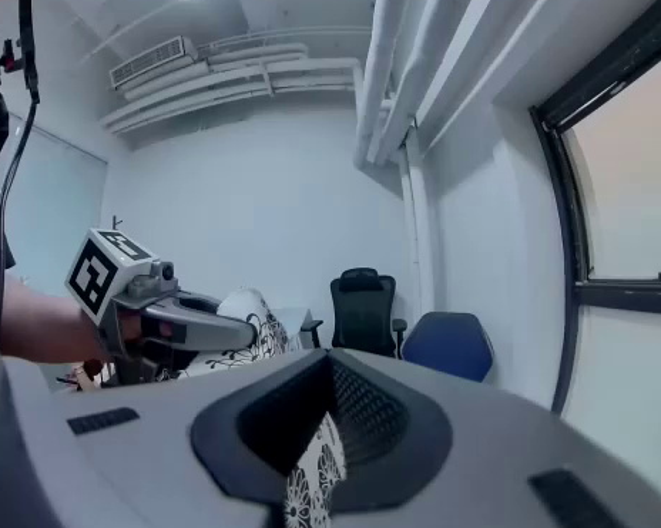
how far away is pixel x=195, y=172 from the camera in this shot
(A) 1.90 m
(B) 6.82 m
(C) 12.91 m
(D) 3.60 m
A
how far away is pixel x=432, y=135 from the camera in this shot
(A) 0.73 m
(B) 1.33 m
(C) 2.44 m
B
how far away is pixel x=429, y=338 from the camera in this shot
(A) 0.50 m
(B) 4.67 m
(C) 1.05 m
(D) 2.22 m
C
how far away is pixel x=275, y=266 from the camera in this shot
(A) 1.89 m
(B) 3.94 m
A
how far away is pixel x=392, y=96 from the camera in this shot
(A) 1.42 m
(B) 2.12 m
A
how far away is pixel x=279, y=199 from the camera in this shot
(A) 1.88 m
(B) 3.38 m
A
